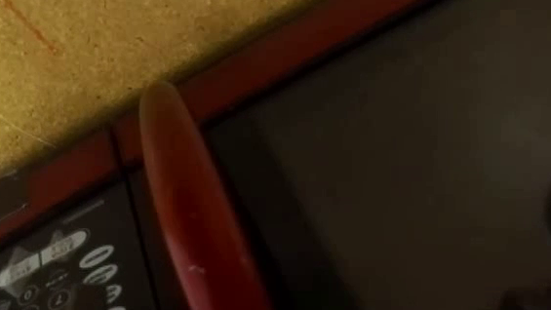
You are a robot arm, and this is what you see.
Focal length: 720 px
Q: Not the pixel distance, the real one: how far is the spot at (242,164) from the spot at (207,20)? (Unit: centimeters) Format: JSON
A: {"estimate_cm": 11.7}
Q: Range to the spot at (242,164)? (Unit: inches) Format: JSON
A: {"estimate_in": 12.6}
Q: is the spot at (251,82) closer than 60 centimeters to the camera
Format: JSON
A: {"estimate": true}
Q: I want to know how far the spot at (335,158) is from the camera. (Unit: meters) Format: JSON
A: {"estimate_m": 0.302}
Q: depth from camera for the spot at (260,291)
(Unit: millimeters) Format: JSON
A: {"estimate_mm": 213}
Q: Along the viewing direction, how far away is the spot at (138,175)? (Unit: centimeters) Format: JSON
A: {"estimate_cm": 33.6}
